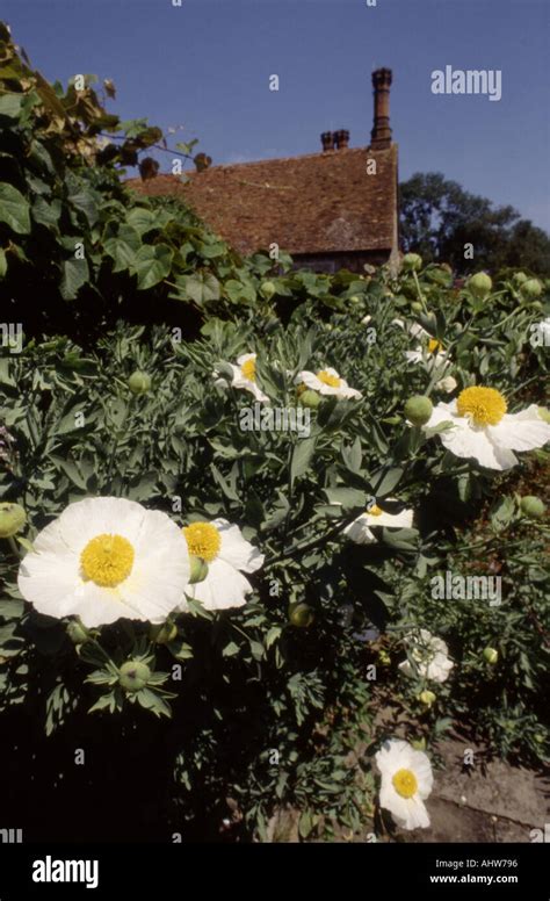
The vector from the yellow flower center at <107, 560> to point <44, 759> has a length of 25.7 centimetres.
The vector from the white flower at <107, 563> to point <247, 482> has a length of 13.3 centimetres.
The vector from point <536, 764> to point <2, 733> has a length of 55.0 centimetres.
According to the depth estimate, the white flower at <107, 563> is 54.3 centimetres from the camera.
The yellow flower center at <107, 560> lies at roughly 54.4 centimetres from the camera.
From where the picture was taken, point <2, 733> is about 67.7 centimetres away.
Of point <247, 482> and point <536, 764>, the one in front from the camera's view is point <247, 482>.
